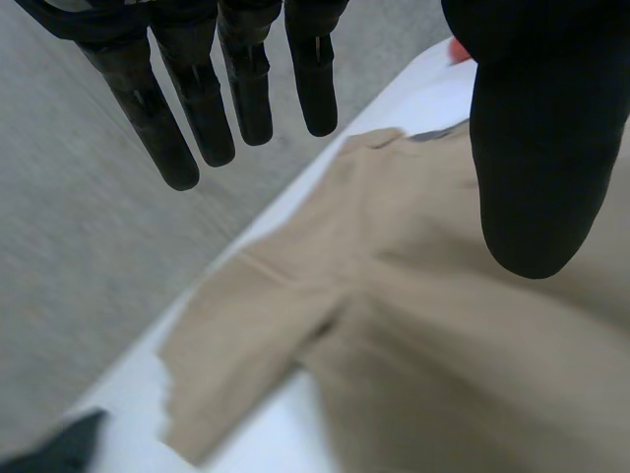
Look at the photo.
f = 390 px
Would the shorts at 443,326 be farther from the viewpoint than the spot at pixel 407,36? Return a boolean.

false

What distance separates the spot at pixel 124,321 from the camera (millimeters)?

663mm

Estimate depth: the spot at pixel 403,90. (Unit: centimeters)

78.3cm

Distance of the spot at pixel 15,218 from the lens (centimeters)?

57.8cm

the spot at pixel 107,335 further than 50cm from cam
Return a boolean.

true

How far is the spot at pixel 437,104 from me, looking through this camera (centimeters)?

57.9cm

